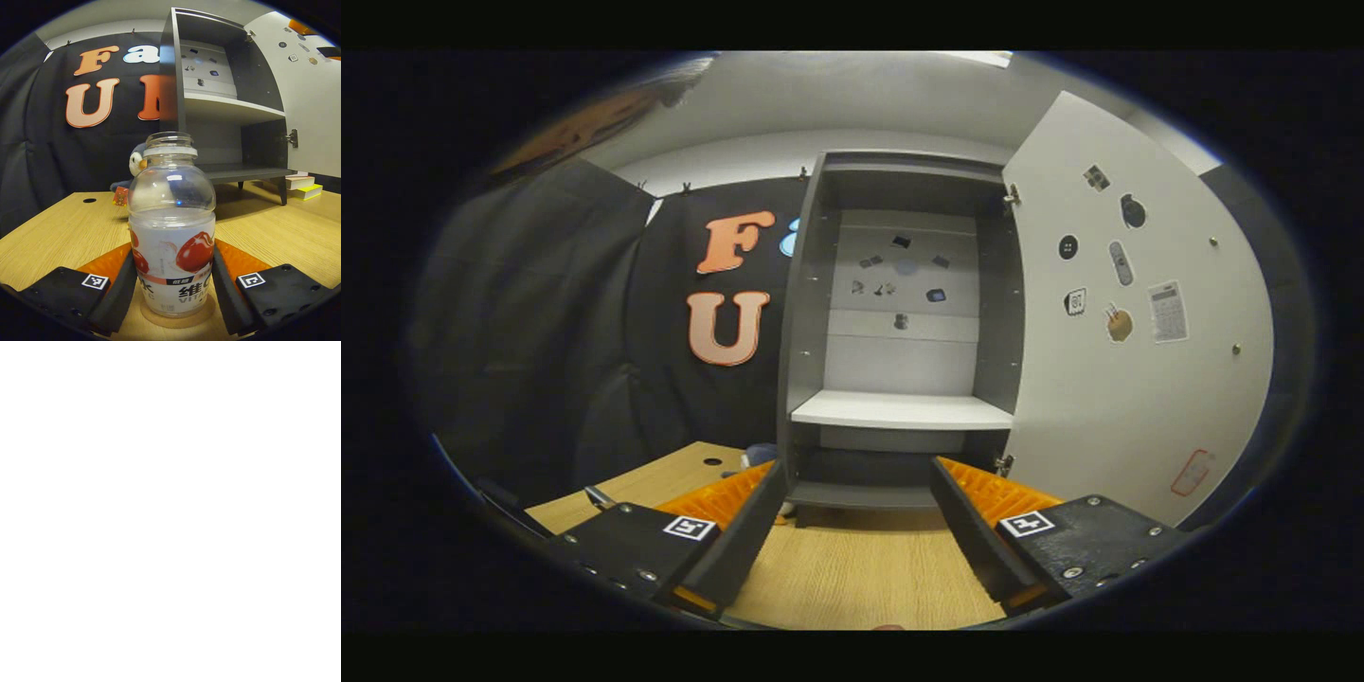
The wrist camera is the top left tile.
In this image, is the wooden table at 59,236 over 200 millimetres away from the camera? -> yes
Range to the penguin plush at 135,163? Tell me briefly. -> That's 334 millimetres.
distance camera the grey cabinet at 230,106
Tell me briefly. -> About 316 millimetres.
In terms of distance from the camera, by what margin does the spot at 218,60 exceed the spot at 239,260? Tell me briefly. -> The spot at 218,60 is farther by 486 millimetres.
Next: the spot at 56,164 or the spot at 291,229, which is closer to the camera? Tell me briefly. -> The closer one is the spot at 291,229.
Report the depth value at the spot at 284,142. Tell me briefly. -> The camera is 363 millimetres from the spot at 284,142.
